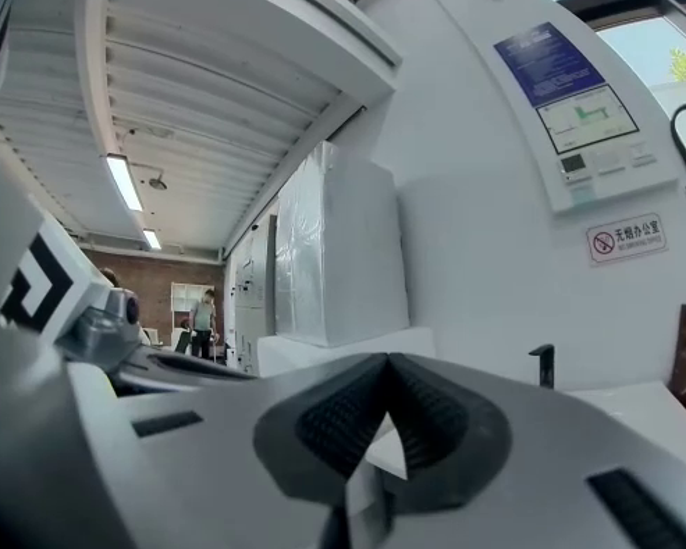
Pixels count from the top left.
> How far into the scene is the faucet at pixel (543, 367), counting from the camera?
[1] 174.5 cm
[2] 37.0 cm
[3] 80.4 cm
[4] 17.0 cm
2
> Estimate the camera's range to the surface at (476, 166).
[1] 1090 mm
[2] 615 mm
2
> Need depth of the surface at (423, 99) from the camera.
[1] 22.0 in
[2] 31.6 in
2
